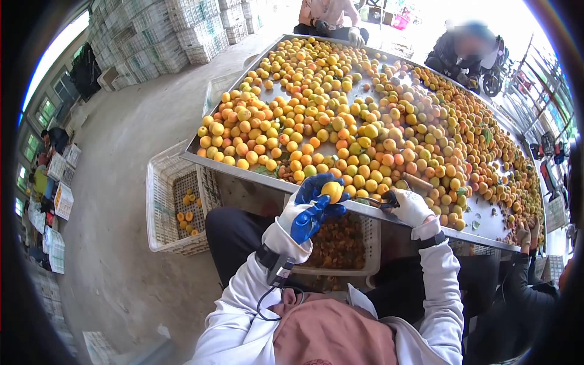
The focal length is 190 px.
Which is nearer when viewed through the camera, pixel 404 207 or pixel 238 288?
pixel 238 288

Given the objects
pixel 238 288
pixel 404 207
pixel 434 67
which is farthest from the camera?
pixel 434 67

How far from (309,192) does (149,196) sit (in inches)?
32.75

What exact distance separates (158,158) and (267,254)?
891 millimetres

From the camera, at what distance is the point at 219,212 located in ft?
1.48

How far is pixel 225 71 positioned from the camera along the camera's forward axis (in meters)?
1.42

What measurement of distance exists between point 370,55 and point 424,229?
1032 millimetres

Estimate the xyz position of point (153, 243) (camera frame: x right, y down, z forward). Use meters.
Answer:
(-0.659, 0.276, 0.620)

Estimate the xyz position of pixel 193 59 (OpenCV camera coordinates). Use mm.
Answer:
(-1186, -1375, 1506)

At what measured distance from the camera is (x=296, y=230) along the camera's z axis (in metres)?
0.34

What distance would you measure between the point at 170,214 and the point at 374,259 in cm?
102.6

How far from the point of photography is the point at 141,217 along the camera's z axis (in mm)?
867

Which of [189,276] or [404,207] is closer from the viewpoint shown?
[404,207]

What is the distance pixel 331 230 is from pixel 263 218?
0.38m

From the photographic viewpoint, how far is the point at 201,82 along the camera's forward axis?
140.8 cm

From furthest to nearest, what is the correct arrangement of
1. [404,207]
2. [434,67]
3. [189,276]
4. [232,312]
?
[434,67] → [189,276] → [404,207] → [232,312]

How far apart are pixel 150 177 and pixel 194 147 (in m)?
0.42

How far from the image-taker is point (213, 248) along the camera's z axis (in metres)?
0.41

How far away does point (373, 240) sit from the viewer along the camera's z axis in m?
0.63

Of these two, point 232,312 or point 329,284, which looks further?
point 329,284

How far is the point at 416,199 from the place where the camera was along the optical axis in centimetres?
39.2

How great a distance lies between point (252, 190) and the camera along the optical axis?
966 mm

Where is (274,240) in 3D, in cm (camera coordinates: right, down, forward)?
(-4.8, 11.3, 34.9)
